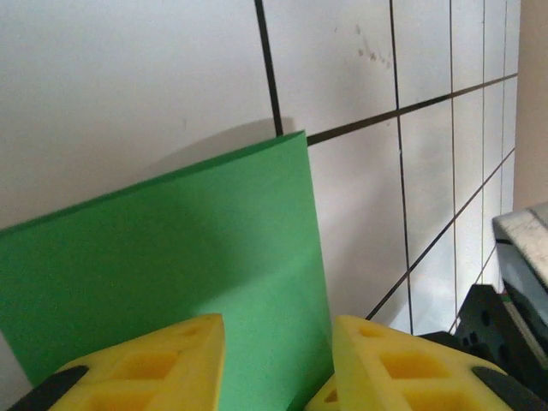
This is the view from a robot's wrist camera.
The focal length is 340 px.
- Q: how far are the fingertips from the green paper located at <216, 235> (meters)? Roughly is fine. Return JSON.
- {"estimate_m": 0.03}
